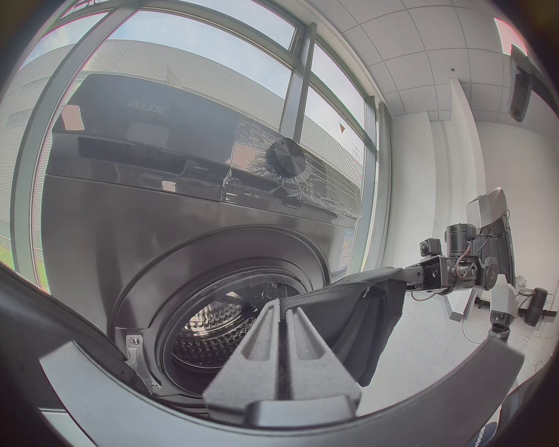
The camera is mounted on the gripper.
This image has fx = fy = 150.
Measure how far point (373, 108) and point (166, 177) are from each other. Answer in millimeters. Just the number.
2972

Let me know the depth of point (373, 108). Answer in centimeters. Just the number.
182.4

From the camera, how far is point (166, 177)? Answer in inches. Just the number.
4.9

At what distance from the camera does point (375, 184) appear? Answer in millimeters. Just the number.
1900

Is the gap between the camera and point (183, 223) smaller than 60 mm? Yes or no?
No

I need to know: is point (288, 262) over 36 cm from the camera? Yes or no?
No

